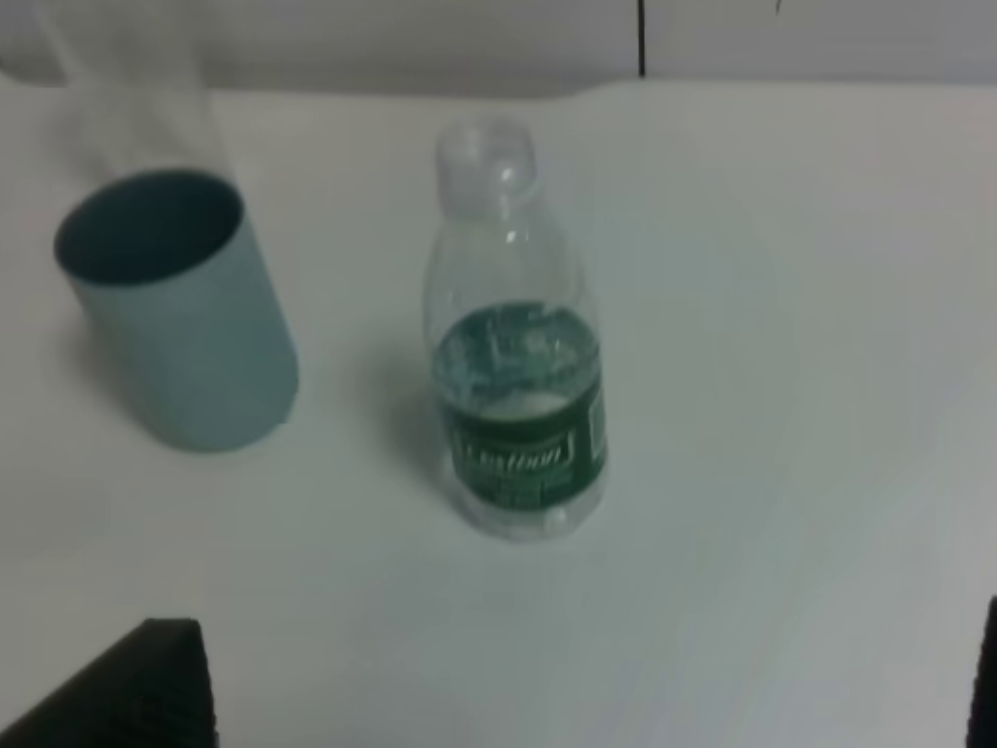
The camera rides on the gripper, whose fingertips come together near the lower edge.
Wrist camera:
The sideways correction needed to align the end effector with the bottle is 0.6 inches to the left.
Measured sideways from the fingers, the position of the cup is 6.2 inches to the left.
